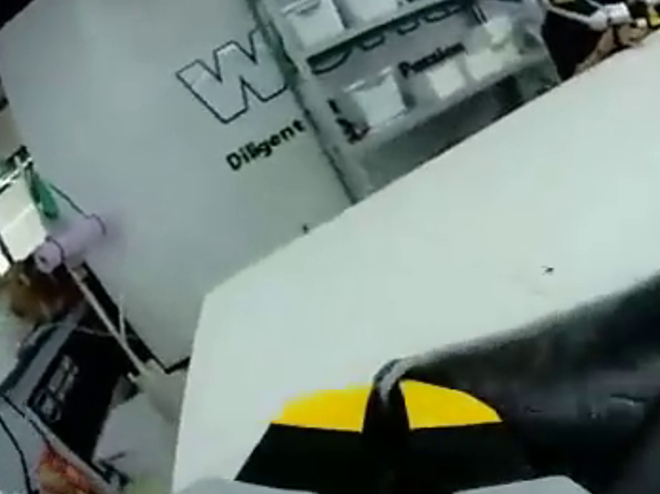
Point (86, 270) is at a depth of 220.4 cm.
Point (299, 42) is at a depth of 179.4 cm.
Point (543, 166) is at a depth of 57.7 cm.
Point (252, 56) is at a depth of 229.5 cm.
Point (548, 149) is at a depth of 62.3 cm.
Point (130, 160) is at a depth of 222.5 cm.
